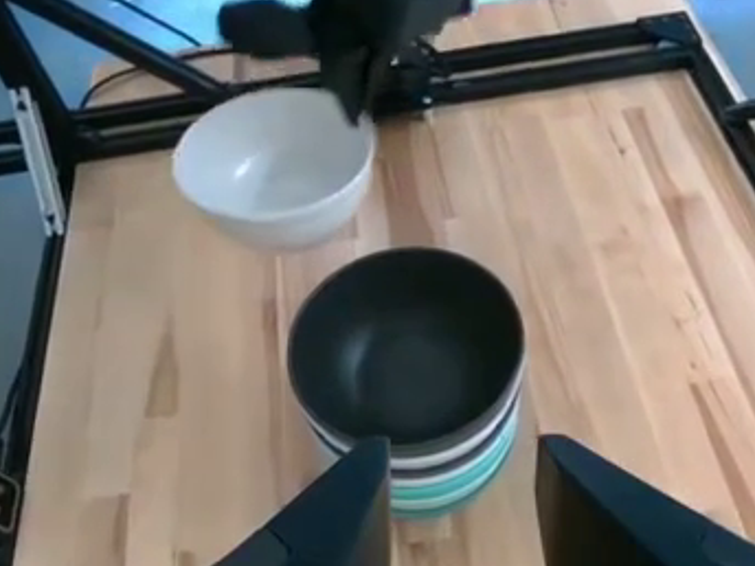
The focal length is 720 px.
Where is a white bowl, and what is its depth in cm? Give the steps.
Position in the image: (271, 163)
Edges: (174, 167), (369, 167)
Apparent size = 369 - 174 = 195 px
Real size ≈ 14.8 cm
Distance = focal length * real size / apparent size = 720 * 14.8 / 195 = 54.6 cm
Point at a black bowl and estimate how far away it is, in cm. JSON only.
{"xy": [407, 345], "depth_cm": 51.9}
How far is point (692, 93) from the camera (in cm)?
82.1
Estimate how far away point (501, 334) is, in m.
0.476
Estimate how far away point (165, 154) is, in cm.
83.7
